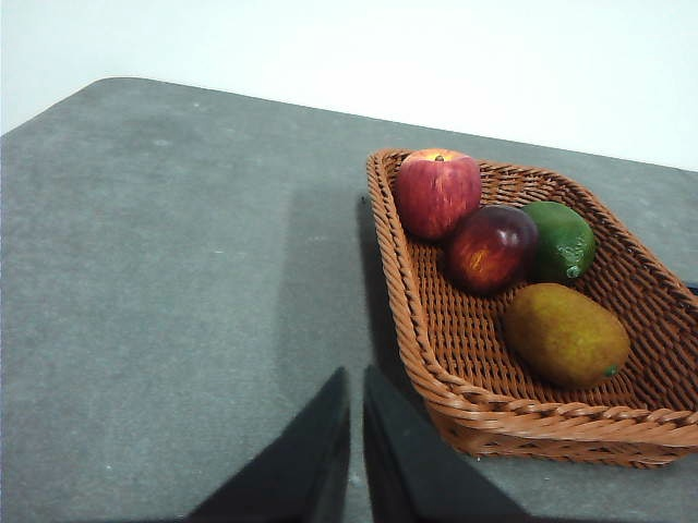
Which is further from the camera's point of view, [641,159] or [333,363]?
[641,159]

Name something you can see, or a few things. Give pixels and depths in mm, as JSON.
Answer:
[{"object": "wicker basket", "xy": [513, 409], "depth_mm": 201}, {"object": "yellow-brown fruit", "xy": [566, 335], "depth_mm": 267}, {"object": "green fruit", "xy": [562, 241], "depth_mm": 353}, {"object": "dark red-purple fruit", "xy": [491, 246], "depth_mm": 328}, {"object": "red apple", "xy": [436, 193], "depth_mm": 367}]

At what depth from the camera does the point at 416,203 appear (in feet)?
1.24

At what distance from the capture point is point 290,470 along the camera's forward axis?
0.08 metres

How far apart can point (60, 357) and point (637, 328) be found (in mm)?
339

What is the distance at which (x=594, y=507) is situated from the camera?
239 millimetres

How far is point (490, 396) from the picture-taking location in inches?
7.96

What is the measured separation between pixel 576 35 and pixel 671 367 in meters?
0.54

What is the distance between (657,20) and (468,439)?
682 mm

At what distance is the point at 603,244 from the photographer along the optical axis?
0.38 metres

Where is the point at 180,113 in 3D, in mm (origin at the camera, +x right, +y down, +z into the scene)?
(-209, -176, 589)

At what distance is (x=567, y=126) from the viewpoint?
74.1cm

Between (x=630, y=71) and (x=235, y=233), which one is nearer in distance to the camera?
(x=235, y=233)

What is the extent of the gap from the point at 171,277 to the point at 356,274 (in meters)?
0.13

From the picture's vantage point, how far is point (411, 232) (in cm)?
39.8

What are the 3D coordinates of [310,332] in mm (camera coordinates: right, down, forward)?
(-29, 44, 305)

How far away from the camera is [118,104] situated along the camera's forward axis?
580mm

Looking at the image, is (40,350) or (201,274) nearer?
(40,350)
